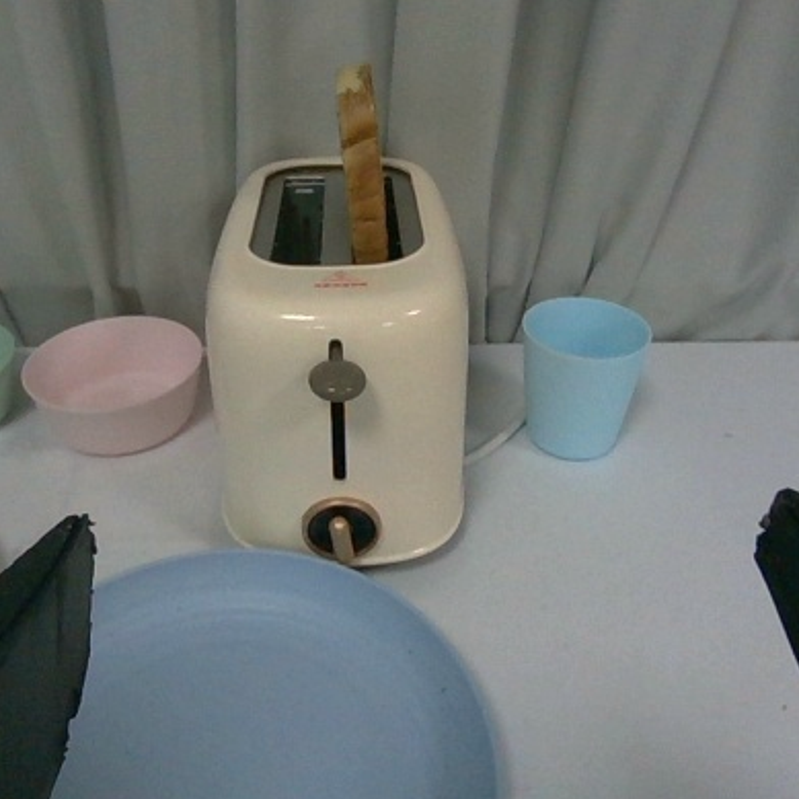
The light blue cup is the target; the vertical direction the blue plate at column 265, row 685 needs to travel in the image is up.
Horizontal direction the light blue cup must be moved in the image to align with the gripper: left.
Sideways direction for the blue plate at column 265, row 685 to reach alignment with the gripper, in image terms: right.
